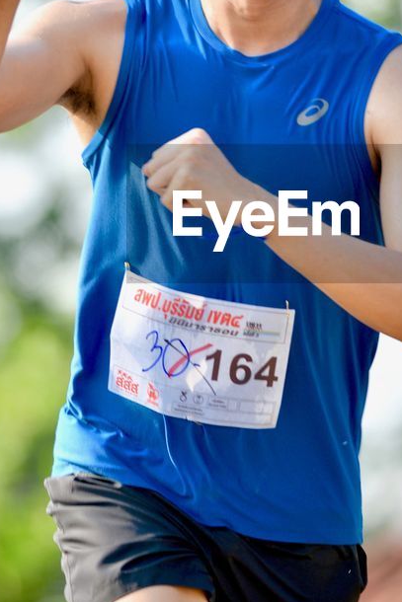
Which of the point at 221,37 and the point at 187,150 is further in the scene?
the point at 221,37

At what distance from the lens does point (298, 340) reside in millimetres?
7783

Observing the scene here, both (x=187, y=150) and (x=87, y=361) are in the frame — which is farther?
(x=87, y=361)

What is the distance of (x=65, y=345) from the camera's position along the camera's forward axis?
2865 cm

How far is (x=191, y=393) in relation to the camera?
766cm

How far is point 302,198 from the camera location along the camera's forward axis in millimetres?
7585

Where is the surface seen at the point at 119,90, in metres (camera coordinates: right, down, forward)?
(-0.16, -0.42, 7.86)

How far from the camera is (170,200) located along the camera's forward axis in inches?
265

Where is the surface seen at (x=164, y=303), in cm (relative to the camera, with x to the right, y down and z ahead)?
(-7, 0, 770)

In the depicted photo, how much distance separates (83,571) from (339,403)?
0.73 metres

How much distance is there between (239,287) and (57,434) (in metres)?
0.67

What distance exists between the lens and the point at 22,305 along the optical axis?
28.2m

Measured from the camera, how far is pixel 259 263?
7.71 m

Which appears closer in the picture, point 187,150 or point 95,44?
point 187,150

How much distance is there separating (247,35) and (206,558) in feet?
3.62

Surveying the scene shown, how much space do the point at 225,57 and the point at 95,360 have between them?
661 mm

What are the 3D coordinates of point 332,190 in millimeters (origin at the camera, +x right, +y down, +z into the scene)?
(255, -214, 7651)

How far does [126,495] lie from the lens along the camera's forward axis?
7579 mm

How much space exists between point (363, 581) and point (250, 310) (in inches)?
31.5

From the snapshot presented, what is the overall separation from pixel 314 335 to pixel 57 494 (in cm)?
61

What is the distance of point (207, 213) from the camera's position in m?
6.98
